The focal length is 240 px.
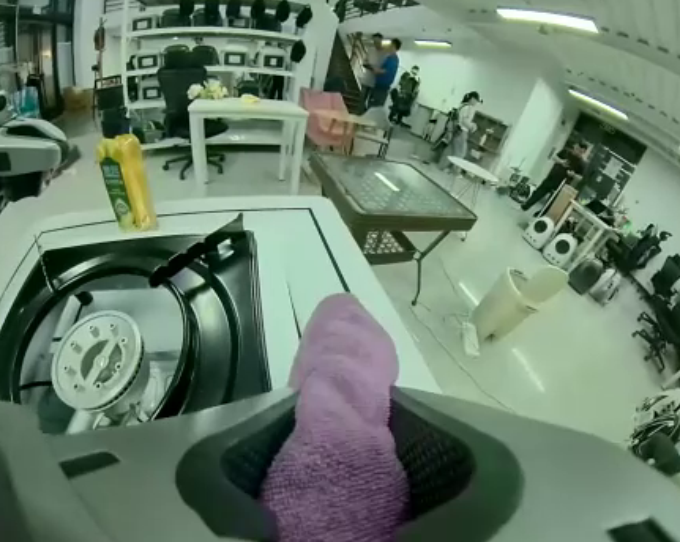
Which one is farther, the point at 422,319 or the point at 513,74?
the point at 513,74

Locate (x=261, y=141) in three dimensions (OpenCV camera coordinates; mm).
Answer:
(-1019, -1658, 2757)

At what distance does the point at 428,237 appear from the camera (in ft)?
6.59

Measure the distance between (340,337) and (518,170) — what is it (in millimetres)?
5646

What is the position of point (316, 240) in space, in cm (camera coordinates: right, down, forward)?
(-3.7, -4.8, 36.7)

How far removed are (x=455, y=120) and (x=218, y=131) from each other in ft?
12.48

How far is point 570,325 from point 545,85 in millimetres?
4227

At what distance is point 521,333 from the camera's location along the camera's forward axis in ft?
4.62

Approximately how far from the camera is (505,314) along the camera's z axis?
3.699ft

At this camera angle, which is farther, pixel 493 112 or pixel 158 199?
pixel 493 112

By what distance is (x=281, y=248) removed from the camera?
0.34 m

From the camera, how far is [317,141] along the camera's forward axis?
285.1 cm

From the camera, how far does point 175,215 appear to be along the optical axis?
0.34m

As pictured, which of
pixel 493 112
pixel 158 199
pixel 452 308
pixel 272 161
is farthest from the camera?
pixel 493 112

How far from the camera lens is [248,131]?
291.1 cm

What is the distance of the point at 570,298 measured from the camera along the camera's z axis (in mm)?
1899

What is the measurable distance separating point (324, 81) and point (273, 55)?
2.57 metres
